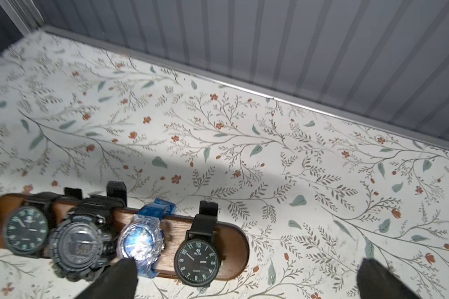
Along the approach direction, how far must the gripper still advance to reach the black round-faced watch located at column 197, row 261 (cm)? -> I'd say 7.1 centimetres.
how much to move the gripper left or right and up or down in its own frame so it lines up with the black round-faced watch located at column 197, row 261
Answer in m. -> Move 0.047 metres to the left and 0.087 metres down.
